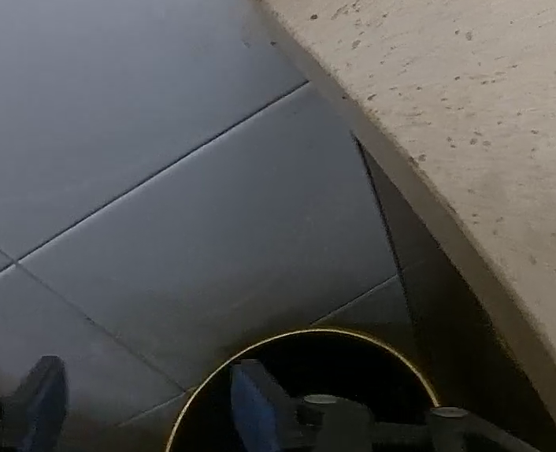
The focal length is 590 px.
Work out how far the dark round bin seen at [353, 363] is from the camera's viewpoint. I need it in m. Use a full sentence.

From where the picture was taken, the dark round bin seen at [353, 363] is about 0.483 m away.

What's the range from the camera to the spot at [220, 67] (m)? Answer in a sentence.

The distance between the camera and the spot at [220, 67] comes out to 0.308 m.

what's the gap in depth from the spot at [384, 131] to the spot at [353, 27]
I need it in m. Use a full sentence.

How much farther the spot at [353, 27] is than the spot at [384, 131] from the camera: 0.033 m.

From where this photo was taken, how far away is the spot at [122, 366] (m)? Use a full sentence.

The range from the camera to the spot at [122, 366] is 0.457 m.

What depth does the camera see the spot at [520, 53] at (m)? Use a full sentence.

Seen from the camera, the spot at [520, 53] lies at a depth of 0.197 m.

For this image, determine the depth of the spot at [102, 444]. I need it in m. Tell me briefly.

The scene depth at the spot at [102, 444] is 0.533 m.

